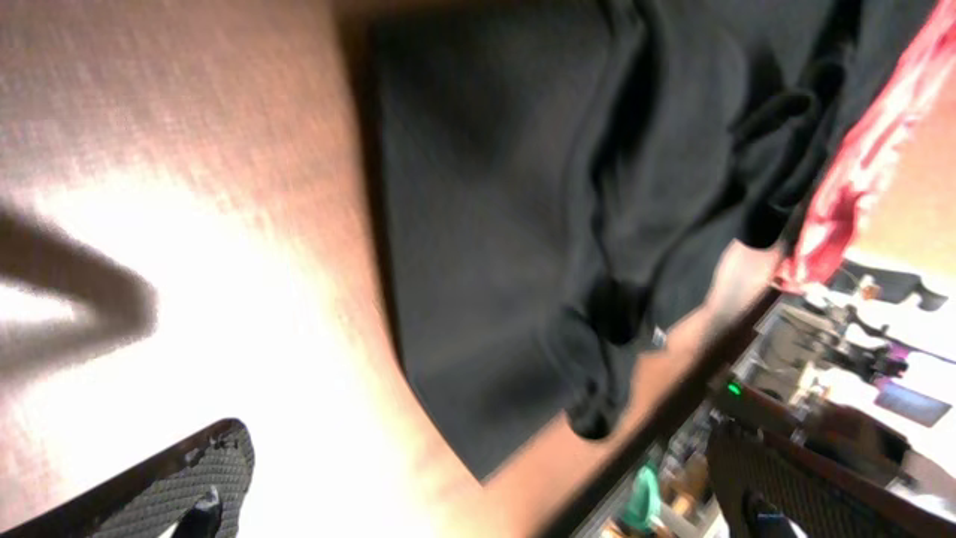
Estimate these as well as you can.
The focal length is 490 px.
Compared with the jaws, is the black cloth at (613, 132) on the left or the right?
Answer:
The answer is right.
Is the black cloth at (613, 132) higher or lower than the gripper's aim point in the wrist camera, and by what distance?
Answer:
Looks like 4 centimeters up.
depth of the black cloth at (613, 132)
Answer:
Depth: 17 centimeters.
